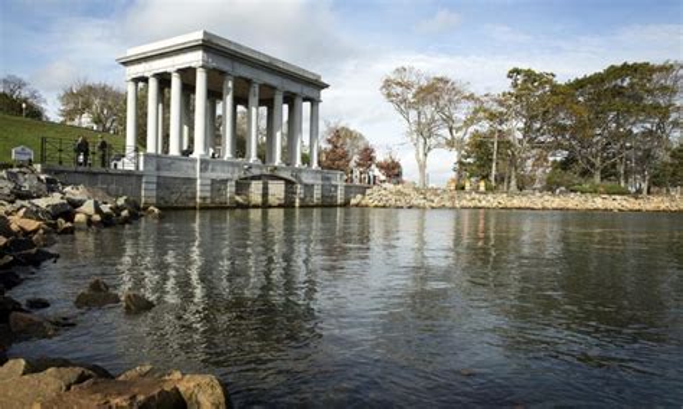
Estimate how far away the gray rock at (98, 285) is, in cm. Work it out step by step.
Edges: (87, 286), (109, 286)
True span: about 35.1 cm
Apparent span = 109 - 87 = 22 px
Focal length: about 550 px
Depth = focal length * true span / apparent span = 550 * 35.1 / 22 = 877.5 cm
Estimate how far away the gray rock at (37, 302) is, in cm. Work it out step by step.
Edges: (24, 303), (50, 303)
True span: about 38.2 cm
Apparent span = 50 - 24 = 26 px
Depth = focal length * true span / apparent span = 550 * 38.2 / 26 = 808.1 cm
